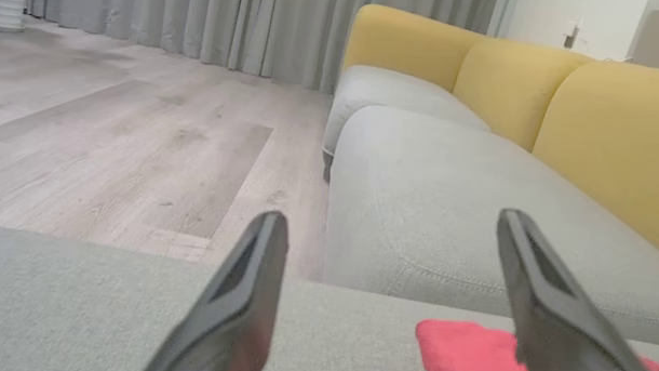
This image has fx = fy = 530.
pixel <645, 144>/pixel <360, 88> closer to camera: pixel <645, 144>
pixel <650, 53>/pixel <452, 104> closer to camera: pixel <650, 53>
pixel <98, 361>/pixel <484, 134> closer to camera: pixel <98, 361>
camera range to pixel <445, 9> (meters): 3.6
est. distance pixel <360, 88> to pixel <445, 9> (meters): 1.9
